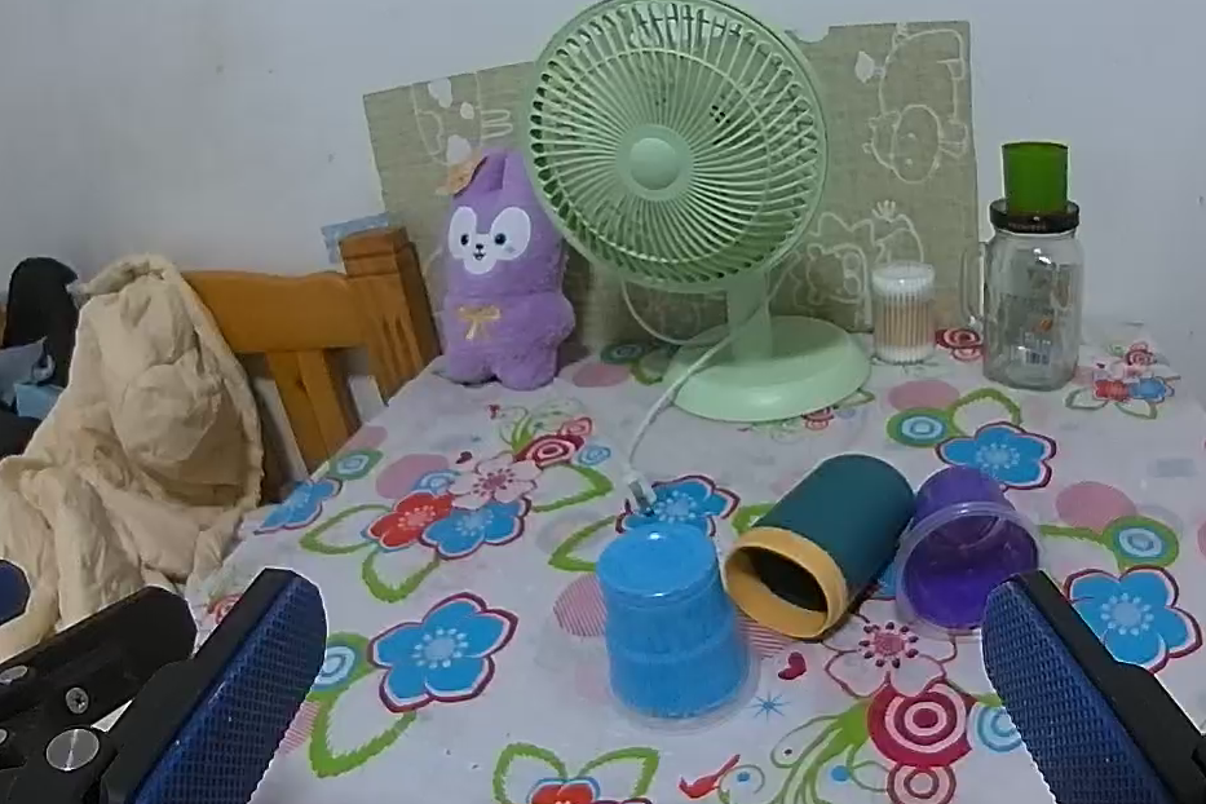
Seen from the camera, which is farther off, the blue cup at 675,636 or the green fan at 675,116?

the green fan

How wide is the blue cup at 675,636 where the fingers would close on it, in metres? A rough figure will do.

about 0.06 m

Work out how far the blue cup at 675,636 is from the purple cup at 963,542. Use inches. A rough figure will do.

about 6 in

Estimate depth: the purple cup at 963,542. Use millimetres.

about 365 mm

